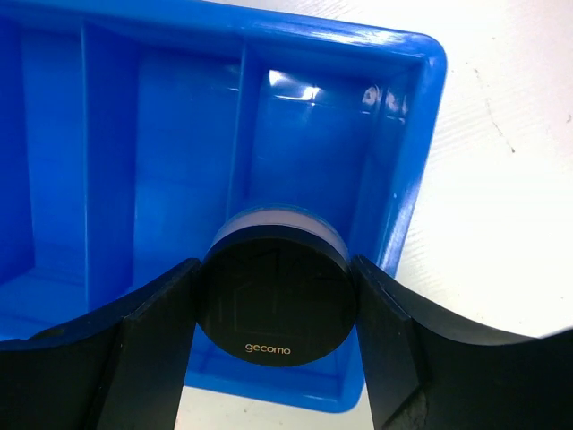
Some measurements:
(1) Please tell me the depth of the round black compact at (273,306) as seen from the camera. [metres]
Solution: 0.128 m
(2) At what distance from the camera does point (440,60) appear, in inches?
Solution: 5.8 in
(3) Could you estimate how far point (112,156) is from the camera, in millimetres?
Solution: 217 mm
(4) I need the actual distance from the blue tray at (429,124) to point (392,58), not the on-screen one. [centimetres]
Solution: 3.3 cm
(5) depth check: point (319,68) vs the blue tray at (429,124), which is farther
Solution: Point (319,68)
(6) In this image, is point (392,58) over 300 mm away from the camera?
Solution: No
